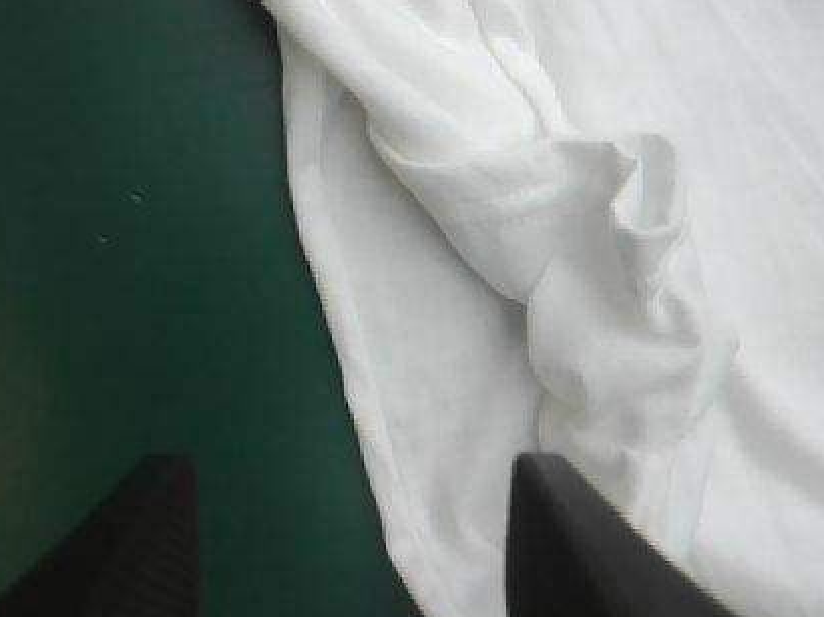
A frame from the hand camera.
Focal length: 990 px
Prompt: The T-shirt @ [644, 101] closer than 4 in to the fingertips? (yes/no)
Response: no

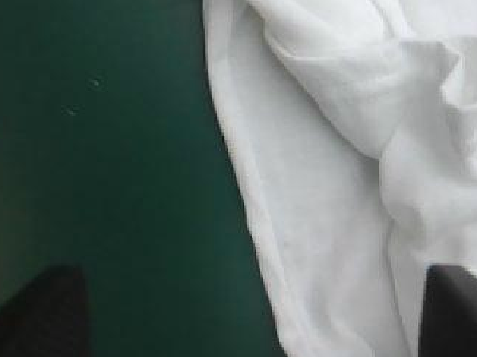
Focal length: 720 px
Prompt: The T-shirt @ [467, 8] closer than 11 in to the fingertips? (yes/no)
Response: yes

